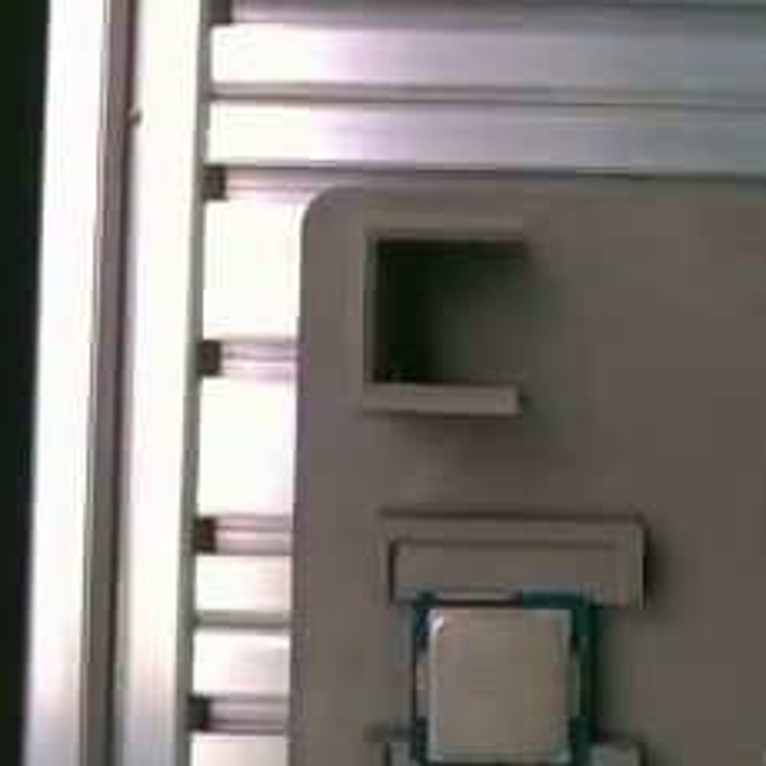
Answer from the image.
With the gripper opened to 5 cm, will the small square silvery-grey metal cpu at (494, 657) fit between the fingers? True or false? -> true
